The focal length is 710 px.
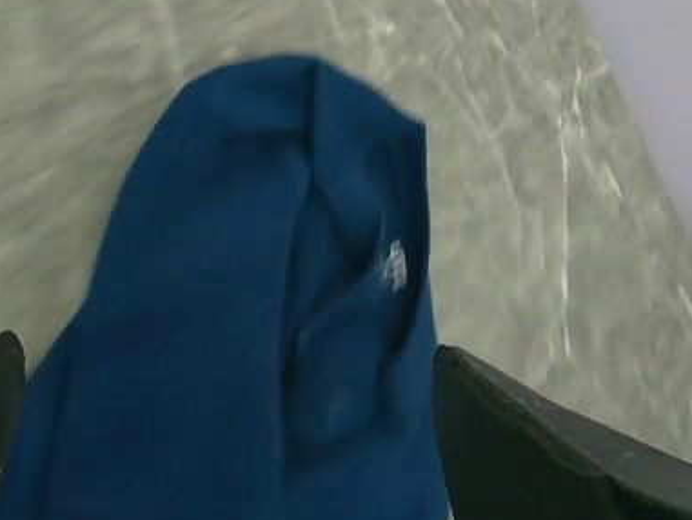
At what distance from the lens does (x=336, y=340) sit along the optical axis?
364 mm

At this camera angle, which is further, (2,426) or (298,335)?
(298,335)

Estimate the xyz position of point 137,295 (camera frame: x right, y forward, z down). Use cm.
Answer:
(-9.4, 31.1, 1.6)

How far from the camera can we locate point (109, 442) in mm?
278

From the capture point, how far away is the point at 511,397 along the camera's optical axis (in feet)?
0.38

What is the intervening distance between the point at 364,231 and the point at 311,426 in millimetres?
111

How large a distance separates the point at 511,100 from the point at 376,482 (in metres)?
0.29

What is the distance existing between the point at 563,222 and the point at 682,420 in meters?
0.17

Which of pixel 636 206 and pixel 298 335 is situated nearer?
pixel 298 335

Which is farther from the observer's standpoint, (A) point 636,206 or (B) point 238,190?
(A) point 636,206

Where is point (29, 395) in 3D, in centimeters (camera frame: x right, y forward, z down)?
(-13.0, 27.8, 5.6)

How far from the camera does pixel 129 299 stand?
309 mm

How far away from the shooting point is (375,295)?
1.258 ft

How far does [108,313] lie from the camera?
30.3 cm

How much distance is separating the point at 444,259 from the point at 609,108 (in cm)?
22.8

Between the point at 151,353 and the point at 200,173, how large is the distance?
0.09m

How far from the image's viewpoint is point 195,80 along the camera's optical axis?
34.0 cm

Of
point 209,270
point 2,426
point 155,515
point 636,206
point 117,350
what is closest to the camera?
point 2,426

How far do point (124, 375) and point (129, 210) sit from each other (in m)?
0.08

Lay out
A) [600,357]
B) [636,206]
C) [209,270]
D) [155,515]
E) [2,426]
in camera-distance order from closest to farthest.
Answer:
[2,426] → [155,515] → [209,270] → [600,357] → [636,206]

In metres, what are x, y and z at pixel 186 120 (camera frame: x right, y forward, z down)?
(-0.077, 0.335, -0.067)

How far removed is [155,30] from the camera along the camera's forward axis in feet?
1.20

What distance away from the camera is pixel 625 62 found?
23.67 inches
